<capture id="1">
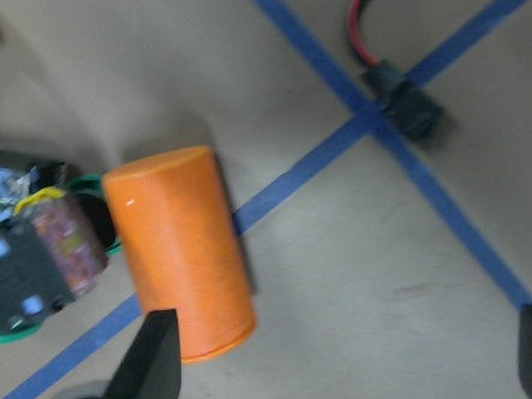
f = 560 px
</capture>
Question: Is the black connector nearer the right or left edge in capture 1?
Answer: right

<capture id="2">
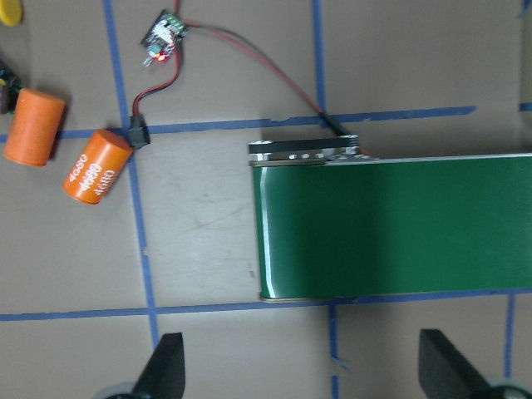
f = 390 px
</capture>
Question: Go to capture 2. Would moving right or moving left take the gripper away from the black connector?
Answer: right

